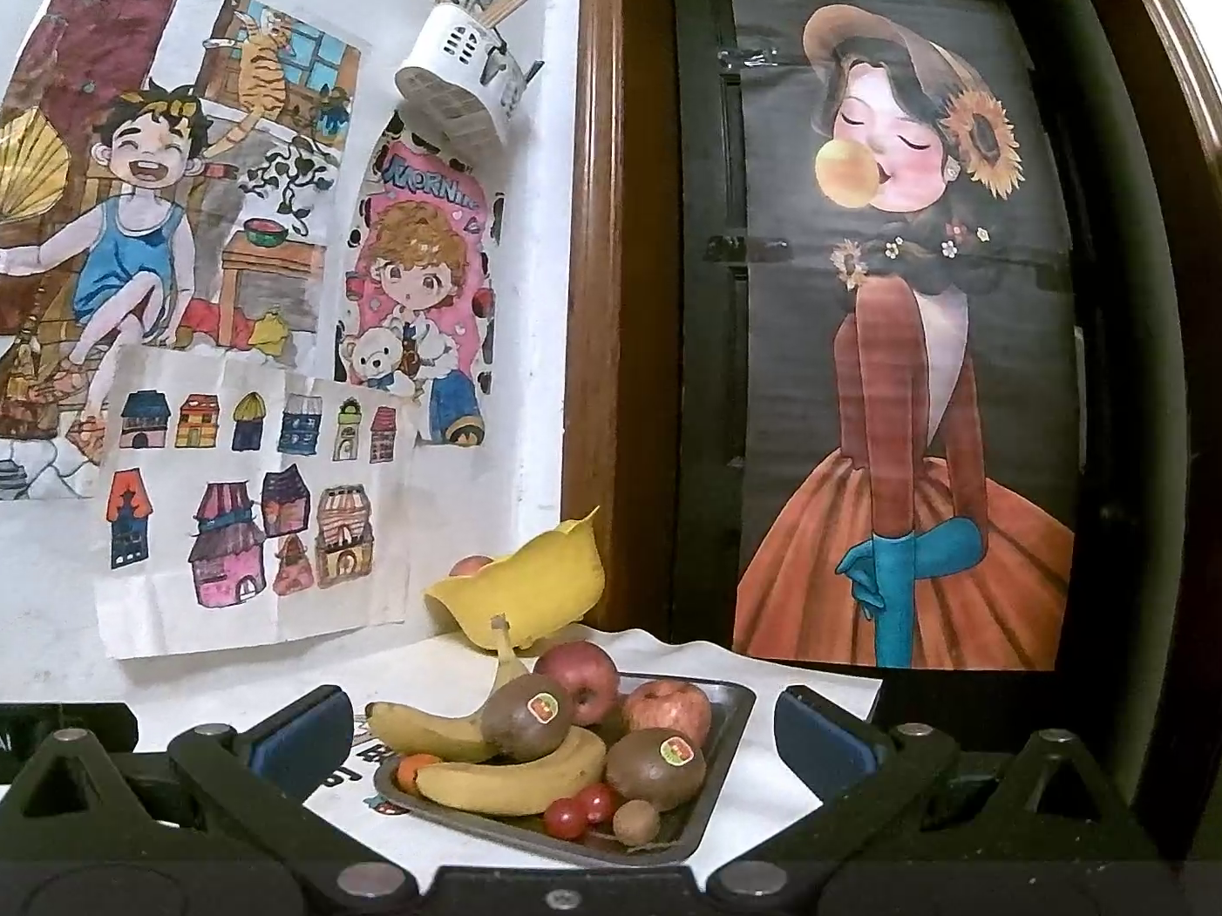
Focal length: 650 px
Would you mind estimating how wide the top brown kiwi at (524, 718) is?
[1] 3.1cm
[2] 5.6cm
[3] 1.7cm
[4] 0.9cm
2

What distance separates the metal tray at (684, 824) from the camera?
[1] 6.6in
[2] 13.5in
2

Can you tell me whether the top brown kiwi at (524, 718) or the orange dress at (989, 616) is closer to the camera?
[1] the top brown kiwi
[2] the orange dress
1

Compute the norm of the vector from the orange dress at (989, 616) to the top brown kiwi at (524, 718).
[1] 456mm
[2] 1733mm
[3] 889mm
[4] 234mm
3

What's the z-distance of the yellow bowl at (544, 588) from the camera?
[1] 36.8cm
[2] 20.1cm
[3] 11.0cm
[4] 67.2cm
4

